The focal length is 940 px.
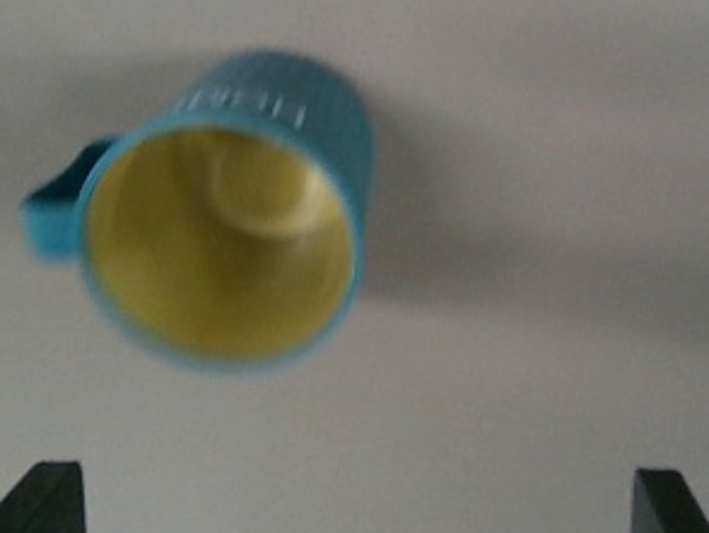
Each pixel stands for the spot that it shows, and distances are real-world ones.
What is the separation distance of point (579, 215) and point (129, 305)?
17.5cm

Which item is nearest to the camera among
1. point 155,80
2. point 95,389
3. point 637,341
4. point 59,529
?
point 59,529

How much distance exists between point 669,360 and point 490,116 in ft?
0.432

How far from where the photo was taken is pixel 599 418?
1.336 feet

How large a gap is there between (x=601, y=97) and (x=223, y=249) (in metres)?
0.155

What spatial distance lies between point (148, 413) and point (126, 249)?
0.451 feet

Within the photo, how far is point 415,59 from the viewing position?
1.135 feet

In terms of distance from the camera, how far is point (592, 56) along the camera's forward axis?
1.110ft

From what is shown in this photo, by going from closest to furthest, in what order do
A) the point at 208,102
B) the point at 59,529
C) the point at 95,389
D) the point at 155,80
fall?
the point at 59,529
the point at 208,102
the point at 155,80
the point at 95,389

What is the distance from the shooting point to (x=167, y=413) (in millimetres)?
427

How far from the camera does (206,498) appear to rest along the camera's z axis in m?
0.446

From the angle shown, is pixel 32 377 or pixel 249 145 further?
pixel 32 377

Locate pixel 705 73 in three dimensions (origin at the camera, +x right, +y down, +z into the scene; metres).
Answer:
(0.132, -0.072, 0.336)

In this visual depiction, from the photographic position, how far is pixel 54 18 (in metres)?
0.353

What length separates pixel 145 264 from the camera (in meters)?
0.319

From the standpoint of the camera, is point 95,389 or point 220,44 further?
point 95,389

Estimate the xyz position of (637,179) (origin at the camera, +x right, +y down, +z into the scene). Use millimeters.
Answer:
(111, -34, 358)

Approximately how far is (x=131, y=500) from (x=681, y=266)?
0.267 metres

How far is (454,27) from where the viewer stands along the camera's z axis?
0.339 m

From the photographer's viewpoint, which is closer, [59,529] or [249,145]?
[59,529]

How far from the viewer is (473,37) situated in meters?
0.340

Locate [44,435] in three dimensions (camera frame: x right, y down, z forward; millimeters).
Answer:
(-137, 74, 439)

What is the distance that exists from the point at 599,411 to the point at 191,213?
0.192 meters
